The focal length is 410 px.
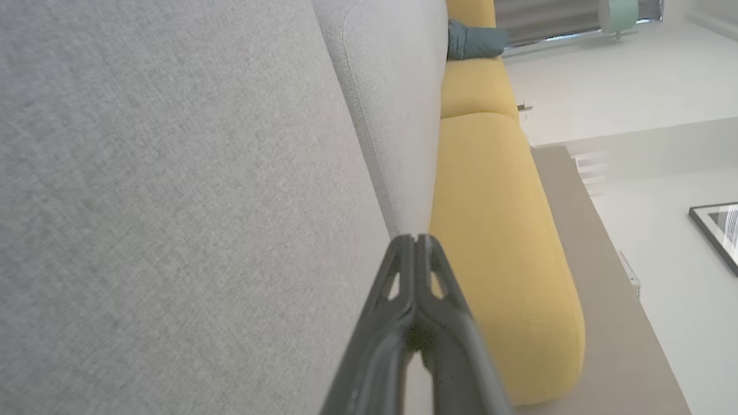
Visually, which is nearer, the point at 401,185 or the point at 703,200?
the point at 401,185

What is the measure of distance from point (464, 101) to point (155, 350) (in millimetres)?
1757

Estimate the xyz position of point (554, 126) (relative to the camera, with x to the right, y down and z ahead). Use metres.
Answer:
(0.991, -0.437, 2.063)

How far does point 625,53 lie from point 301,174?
326.7 cm

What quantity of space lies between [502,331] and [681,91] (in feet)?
6.91

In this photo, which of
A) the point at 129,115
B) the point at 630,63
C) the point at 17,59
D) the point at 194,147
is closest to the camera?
the point at 17,59

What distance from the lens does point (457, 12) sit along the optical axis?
2547 millimetres

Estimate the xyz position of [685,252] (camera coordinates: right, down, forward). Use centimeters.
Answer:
(127.2, 18.2, 147.9)

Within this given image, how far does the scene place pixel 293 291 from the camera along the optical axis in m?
0.26

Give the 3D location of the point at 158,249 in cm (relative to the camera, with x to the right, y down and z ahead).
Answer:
(-8.5, 1.7, 17.2)

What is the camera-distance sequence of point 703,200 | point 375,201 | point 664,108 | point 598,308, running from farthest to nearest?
1. point 664,108
2. point 703,200
3. point 598,308
4. point 375,201

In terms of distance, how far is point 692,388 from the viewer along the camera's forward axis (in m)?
1.07

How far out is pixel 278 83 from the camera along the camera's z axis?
0.926 ft

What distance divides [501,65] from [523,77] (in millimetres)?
698

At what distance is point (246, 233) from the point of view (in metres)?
0.23

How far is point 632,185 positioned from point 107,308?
7.489 ft

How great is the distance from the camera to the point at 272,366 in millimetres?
230

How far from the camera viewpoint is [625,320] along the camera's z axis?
1025 millimetres

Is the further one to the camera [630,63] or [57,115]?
[630,63]

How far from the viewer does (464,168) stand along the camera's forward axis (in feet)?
4.24

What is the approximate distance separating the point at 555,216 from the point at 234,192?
1471 millimetres

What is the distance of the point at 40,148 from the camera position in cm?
13.6

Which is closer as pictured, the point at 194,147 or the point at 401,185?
the point at 194,147
